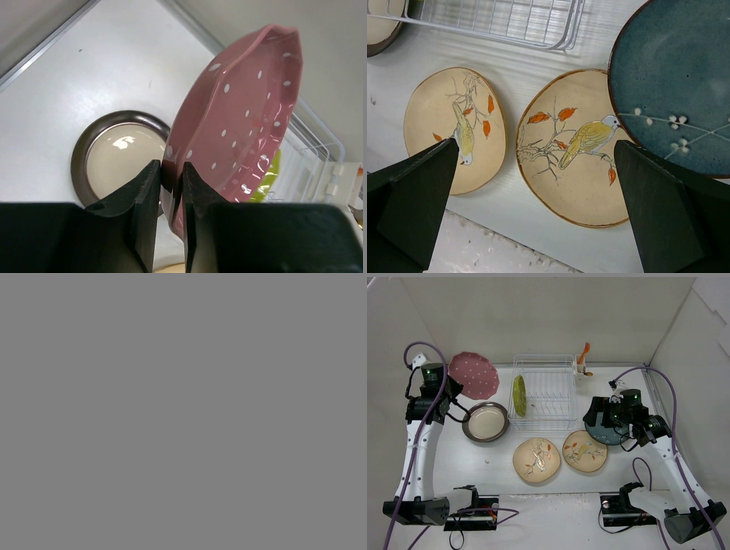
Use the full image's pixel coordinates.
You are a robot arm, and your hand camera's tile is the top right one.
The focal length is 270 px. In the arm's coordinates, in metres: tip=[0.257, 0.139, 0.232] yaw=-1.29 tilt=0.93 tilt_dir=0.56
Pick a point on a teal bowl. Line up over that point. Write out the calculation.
Teal bowl: pixel (688, 73)
Going straight down, the gripper lands at: (597, 125)
Offset right in the image ≈ 0.105 m
Offset up in the image ≈ 0.060 m
Image right, in the arm's axes = (cos(yaw), sin(yaw)) = (cos(-1.29), sin(-1.29)) = (0.277, -0.961)
Image up, in the arm's axes = (-sin(yaw), cos(yaw)) = (0.961, 0.277)
Move = offset right · image right + offset up · image up = 0.105 · (0.277, -0.961) + 0.060 · (0.961, 0.277) = (0.087, -0.084) m
Goal = tip + move = (0.257, 0.139) + (0.087, -0.084) = (0.344, 0.055) m
Distance to move = √(0.087² + (-0.084)²) = 0.121 m
Lined up before moving (within 0.02 m)? 0.121 ≥ 0.02, so no
